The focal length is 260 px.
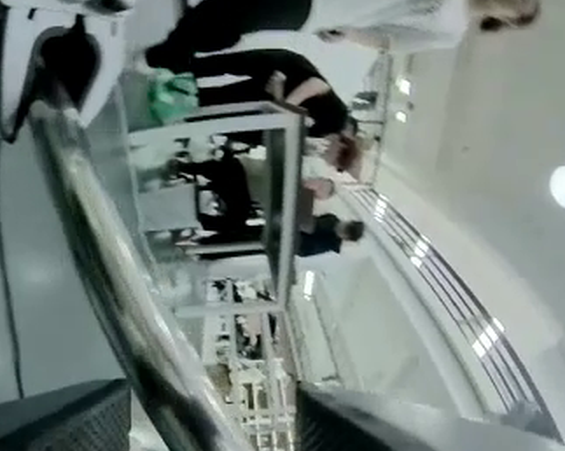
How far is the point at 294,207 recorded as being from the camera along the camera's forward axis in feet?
4.313

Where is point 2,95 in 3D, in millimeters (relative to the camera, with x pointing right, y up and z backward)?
(-172, 94, -104)

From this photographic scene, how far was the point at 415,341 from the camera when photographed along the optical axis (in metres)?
2.819

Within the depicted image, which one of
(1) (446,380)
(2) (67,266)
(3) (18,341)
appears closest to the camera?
(3) (18,341)

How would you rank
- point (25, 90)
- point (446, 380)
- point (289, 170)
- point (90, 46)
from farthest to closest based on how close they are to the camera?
point (446, 380), point (289, 170), point (90, 46), point (25, 90)

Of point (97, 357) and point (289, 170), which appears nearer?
point (97, 357)

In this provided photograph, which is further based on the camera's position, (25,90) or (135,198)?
(135,198)

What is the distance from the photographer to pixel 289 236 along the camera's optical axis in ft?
4.598

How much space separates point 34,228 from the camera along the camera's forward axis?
1.323 feet

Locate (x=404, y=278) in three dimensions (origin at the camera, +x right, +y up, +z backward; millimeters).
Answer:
(1633, -665, -3464)

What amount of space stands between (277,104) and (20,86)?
1382 millimetres

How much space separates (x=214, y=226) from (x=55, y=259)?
1498mm

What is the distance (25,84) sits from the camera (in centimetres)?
11.7

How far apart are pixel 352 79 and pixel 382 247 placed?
7.953 ft

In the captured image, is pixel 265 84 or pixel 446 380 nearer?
pixel 265 84

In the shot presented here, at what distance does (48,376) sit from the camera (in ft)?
1.201

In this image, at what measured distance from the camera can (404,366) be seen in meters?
2.974

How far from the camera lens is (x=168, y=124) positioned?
5.615 ft

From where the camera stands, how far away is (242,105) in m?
1.737

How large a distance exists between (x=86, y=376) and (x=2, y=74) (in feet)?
2.446

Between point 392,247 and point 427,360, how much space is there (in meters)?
1.730

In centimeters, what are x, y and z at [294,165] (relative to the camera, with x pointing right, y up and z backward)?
(5.9, 27.1, -121.2)

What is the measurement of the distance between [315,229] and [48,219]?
221.8cm
